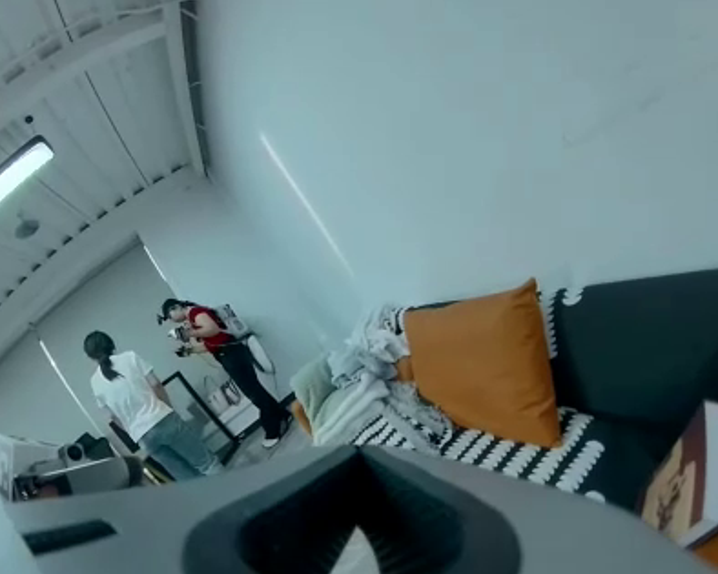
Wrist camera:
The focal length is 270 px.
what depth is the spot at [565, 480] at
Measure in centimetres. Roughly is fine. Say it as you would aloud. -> Thirty-eight centimetres.
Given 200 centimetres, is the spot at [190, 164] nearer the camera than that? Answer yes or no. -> No.
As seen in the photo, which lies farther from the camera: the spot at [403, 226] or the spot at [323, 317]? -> The spot at [323, 317].
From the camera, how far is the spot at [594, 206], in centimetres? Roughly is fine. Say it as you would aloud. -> Forty-two centimetres.
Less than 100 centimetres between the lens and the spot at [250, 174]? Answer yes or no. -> No.
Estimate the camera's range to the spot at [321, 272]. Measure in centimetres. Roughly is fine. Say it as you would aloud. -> One hundred eighty-one centimetres.
